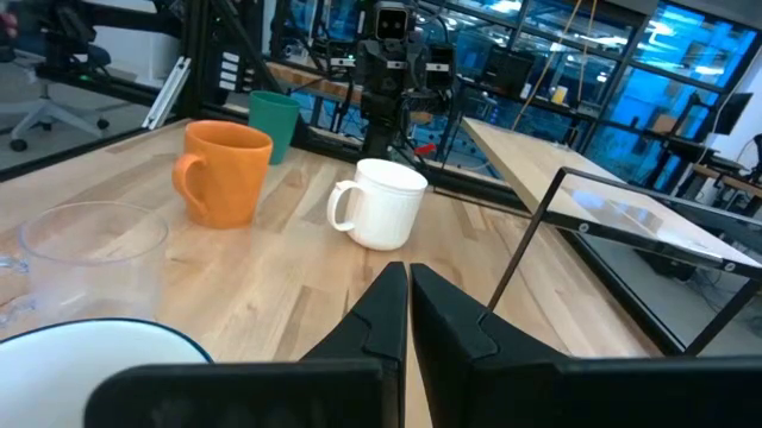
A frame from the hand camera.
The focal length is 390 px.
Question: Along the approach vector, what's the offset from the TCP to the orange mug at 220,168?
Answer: 27.2 centimeters.

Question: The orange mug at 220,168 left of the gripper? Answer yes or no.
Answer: Yes.

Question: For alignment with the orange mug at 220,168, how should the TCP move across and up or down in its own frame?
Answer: Left 16.6 centimeters and down 3.8 centimeters.

